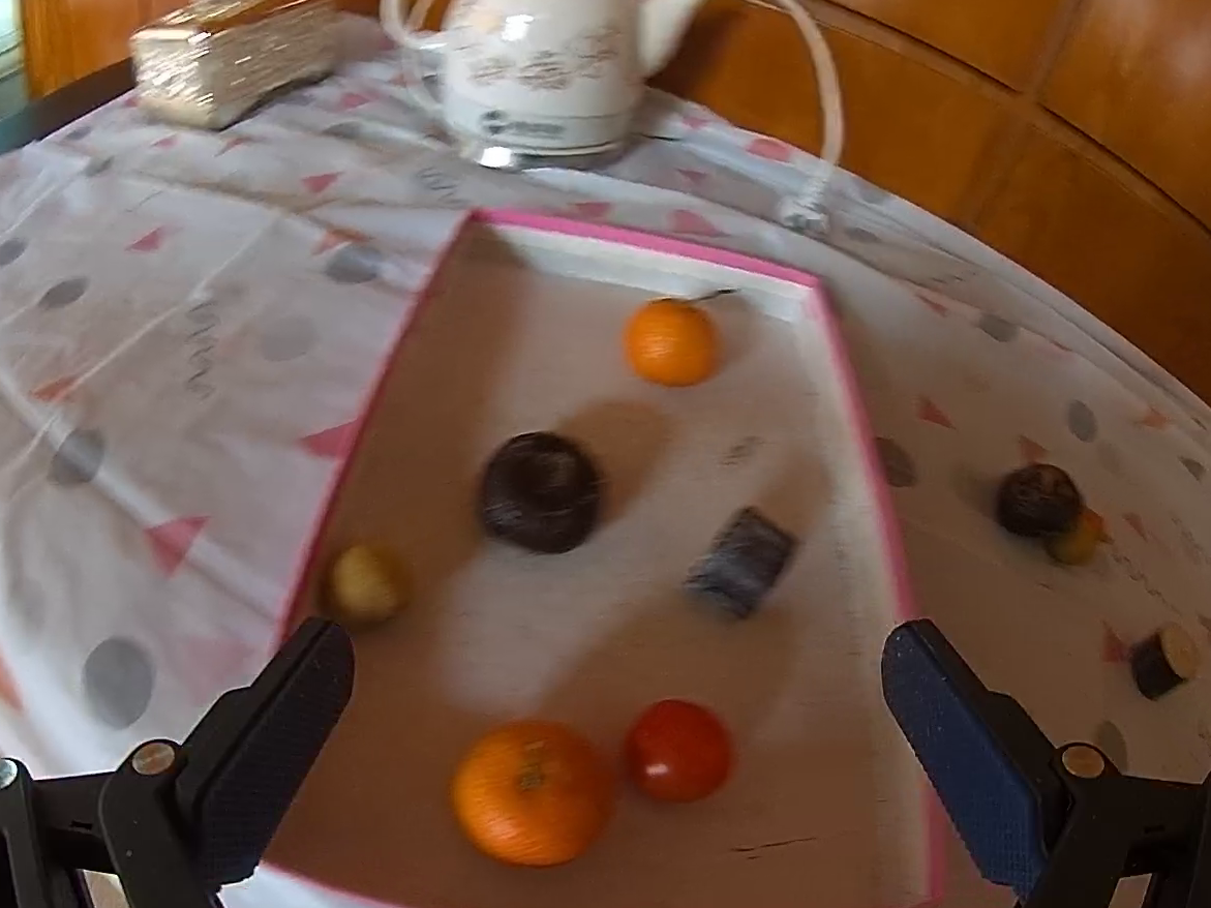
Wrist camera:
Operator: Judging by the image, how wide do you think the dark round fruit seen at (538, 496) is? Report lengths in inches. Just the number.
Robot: 1.5
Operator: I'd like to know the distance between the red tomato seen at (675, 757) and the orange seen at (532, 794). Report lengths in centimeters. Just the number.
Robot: 4.2
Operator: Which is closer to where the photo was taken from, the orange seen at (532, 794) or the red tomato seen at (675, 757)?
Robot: orange
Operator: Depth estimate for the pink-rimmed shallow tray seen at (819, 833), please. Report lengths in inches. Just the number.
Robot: 6.3
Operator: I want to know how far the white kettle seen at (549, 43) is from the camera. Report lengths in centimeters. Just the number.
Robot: 34.8
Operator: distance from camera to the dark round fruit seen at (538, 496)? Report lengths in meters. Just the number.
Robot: 0.199
